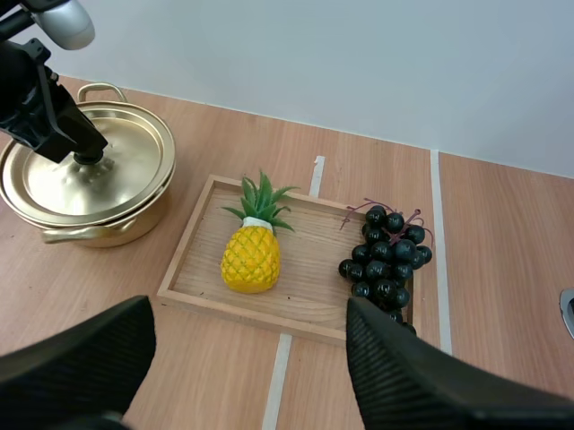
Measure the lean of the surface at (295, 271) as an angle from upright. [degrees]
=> 90
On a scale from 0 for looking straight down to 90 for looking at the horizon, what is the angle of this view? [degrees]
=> 34
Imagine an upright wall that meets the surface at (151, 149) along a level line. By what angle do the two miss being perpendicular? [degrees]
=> 5
